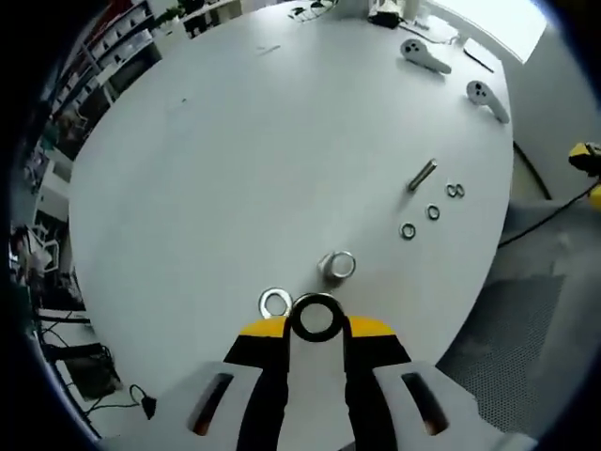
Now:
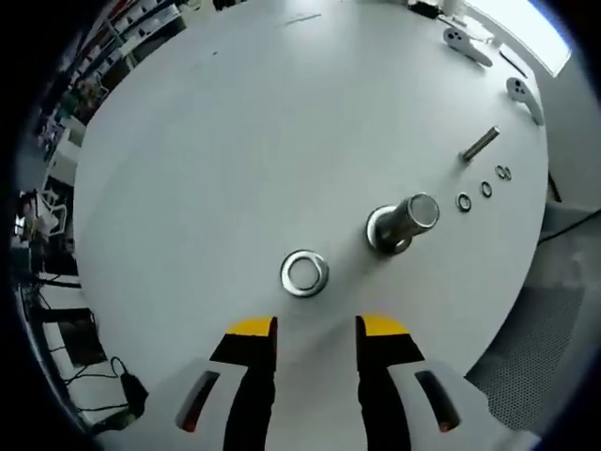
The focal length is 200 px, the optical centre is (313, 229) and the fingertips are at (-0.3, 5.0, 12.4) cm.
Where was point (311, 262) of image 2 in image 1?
[280, 296]
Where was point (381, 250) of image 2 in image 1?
[333, 282]
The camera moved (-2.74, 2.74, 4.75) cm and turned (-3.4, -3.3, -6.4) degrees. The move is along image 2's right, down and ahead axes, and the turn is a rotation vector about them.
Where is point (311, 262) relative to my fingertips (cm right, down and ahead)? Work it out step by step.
Same point in image 1: (280, 296)
Lens distortion: too large to triangulate
Depth by eye ≈ 14.9 cm
Right of the camera = (x - centre x) × depth / focal length = (311 - 313) × 14.9 / 200 = -0.1 cm
Down from the camera = (y - centre y) × depth / focal length = (262 - 229) × 14.9 / 200 = 2.5 cm
From the fingertips = (right, down, depth) - fingertips = (-0.1, 2.5, 14.9) - (-0.3, 5.0, 12.4) = (0.2, -2.5, 2.5) cm
If I closed now, would that point be between the fingertips? no
